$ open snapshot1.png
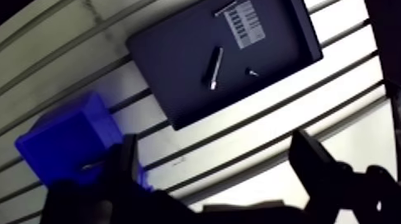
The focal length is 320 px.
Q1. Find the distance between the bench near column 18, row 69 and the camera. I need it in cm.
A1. 35.9 cm

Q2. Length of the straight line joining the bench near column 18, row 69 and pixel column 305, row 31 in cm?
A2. 36.5 cm

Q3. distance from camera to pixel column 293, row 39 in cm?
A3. 38.1 cm

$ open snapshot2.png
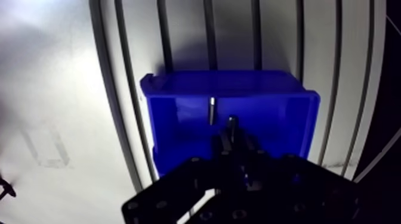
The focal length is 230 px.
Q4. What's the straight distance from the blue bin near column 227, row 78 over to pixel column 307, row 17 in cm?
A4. 11.5 cm

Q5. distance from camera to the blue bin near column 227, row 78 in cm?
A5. 22.3 cm

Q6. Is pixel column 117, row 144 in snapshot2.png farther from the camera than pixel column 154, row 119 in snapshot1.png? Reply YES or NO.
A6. NO

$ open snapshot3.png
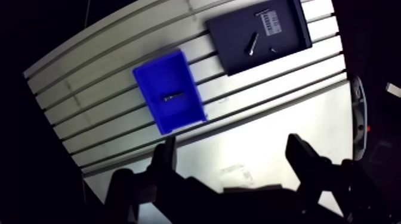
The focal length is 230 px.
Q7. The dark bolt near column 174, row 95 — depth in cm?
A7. 51.0 cm

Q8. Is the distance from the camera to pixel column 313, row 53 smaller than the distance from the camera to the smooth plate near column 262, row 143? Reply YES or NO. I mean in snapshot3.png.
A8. YES

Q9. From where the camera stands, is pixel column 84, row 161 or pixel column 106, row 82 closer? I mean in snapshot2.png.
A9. pixel column 106, row 82

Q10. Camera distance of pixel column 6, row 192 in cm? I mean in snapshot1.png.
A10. 43.4 cm

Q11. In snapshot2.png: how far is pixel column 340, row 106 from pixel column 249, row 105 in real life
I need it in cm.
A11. 12.3 cm

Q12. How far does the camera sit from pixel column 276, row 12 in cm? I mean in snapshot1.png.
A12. 36.5 cm

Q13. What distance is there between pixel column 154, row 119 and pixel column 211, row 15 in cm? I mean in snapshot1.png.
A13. 15.3 cm

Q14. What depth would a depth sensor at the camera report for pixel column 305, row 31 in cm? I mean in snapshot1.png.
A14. 35.9 cm

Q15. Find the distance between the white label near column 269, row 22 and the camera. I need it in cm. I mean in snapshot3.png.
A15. 44.5 cm

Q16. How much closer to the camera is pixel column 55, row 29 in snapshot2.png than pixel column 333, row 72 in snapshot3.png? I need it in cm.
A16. 25.7 cm

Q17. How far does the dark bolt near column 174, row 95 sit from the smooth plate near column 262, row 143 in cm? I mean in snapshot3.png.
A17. 25.4 cm

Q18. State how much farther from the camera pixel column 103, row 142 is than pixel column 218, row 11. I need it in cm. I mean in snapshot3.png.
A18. 13.7 cm

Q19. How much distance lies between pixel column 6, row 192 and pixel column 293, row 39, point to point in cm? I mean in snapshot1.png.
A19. 49.1 cm

